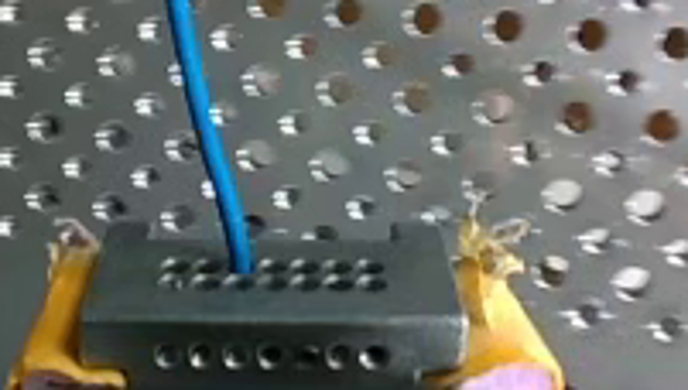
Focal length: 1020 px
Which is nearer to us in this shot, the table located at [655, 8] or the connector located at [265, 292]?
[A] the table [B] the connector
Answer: [B] the connector
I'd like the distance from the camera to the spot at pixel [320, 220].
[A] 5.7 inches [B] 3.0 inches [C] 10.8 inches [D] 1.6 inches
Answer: [C] 10.8 inches
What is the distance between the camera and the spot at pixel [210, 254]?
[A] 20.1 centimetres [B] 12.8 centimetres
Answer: [B] 12.8 centimetres
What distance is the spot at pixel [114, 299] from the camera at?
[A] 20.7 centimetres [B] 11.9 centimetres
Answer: [B] 11.9 centimetres
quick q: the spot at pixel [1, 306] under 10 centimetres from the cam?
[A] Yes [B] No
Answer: [B] No
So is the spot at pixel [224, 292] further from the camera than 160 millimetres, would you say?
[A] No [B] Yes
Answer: [A] No
